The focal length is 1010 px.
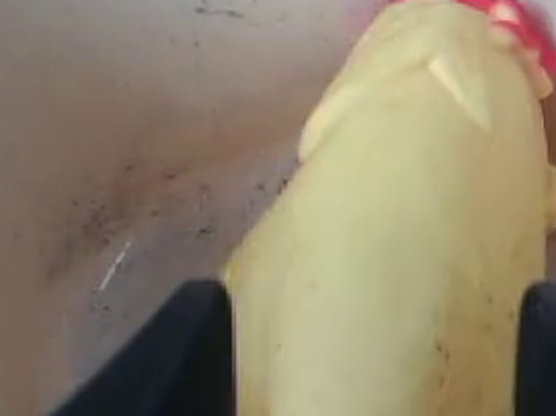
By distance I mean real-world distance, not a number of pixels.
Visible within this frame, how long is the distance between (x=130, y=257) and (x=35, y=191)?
48 mm

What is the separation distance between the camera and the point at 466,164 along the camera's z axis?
19.8 centimetres

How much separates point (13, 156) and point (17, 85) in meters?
0.017

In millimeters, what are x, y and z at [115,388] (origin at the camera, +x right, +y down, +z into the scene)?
(-14, 16, 93)

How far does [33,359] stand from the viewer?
0.263m

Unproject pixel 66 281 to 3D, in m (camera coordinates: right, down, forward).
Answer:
(-0.055, 0.019, 0.279)

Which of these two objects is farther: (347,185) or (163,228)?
(163,228)

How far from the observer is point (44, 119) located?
0.777 ft

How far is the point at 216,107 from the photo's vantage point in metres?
0.271

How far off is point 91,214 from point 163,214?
0.89 inches

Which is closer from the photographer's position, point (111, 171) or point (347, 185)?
point (347, 185)

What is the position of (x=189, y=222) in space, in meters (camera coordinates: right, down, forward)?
(-0.025, 0.004, 0.292)

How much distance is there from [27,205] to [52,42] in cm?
4.2

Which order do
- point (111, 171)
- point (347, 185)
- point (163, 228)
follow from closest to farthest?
point (347, 185), point (111, 171), point (163, 228)

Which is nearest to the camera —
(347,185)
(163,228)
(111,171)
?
(347,185)

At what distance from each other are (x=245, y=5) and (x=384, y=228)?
9.0 centimetres

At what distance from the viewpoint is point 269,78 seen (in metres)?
0.270

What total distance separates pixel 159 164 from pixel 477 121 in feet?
0.339

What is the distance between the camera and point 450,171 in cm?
19.4

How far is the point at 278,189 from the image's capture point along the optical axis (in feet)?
0.956

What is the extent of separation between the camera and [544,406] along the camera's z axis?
0.338 feet

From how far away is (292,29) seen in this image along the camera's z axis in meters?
0.259
